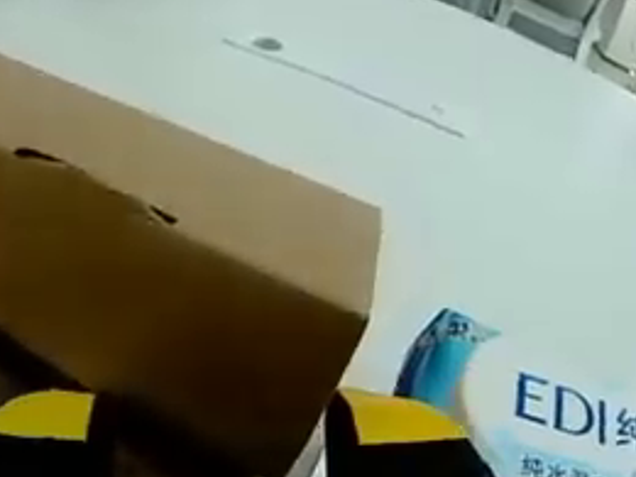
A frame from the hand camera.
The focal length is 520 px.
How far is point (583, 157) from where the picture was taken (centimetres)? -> 60.3 cm
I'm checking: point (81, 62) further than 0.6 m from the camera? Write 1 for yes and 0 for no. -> 0
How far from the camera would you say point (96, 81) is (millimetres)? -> 427 mm
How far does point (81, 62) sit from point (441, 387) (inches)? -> 17.9 in
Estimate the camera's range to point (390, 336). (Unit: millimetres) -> 312 mm
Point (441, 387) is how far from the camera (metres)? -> 0.154 m
